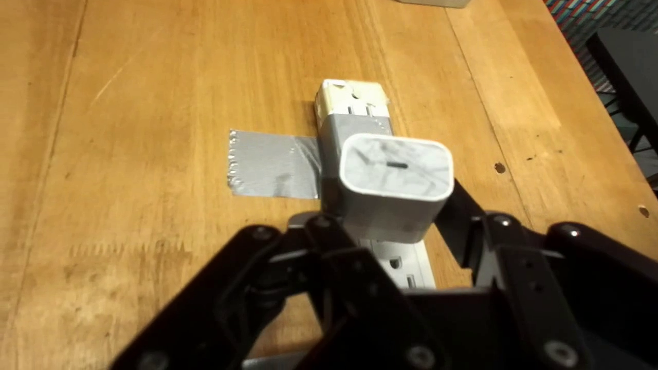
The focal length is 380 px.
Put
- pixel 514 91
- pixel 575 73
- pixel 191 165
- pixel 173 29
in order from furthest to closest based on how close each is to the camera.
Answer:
pixel 575 73 > pixel 514 91 > pixel 173 29 > pixel 191 165

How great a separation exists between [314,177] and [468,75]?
0.616 feet

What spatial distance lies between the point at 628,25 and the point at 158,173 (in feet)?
4.79

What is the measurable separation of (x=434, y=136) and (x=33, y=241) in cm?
25.9

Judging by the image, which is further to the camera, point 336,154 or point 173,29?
point 173,29

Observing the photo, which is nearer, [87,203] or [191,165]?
[87,203]

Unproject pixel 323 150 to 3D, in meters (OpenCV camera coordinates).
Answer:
(-0.005, -0.024, 0.248)

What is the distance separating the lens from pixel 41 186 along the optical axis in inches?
7.85

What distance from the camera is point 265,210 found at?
0.741ft

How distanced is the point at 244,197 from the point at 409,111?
0.15 m

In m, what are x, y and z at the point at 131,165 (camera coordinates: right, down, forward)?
(-0.115, -0.012, 0.217)

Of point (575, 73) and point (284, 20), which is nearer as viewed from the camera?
point (284, 20)

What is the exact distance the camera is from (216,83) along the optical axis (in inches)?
10.27

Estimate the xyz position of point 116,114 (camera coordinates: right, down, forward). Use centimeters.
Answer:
(-13.0, -4.4, 23.1)

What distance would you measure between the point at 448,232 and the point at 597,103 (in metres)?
0.33

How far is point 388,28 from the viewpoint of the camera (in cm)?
34.0

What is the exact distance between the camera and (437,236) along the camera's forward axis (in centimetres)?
24.9

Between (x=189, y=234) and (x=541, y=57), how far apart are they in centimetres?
37.4

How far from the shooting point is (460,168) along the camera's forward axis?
283mm

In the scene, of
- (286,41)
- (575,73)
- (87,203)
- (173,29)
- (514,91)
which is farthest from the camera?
(575,73)

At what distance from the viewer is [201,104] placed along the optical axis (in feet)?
0.82

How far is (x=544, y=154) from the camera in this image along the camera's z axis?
0.32 metres

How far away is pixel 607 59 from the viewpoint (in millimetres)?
397
